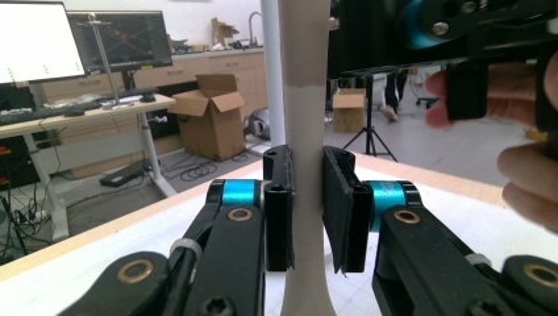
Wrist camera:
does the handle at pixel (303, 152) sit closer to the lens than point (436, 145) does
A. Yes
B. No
A
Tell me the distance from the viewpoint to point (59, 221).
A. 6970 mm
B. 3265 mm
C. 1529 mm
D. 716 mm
C
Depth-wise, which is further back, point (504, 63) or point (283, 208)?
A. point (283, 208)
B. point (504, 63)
B
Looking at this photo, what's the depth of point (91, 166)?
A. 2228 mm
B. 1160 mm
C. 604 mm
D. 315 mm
A
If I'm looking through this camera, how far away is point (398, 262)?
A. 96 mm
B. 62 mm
B
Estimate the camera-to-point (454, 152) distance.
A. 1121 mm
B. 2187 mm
B
